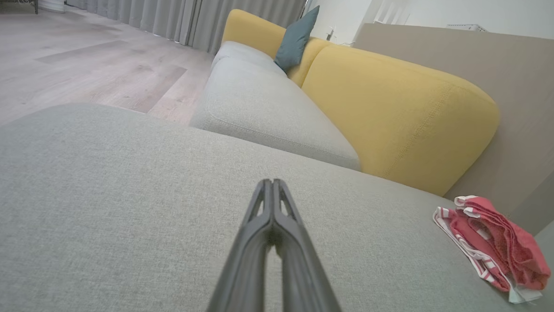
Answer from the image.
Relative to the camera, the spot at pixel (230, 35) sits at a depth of 262.0 cm.
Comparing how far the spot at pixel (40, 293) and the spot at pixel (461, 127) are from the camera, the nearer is the spot at pixel (40, 293).
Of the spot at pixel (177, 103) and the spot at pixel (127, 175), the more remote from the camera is the spot at pixel (177, 103).
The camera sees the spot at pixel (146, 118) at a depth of 42.6 cm.
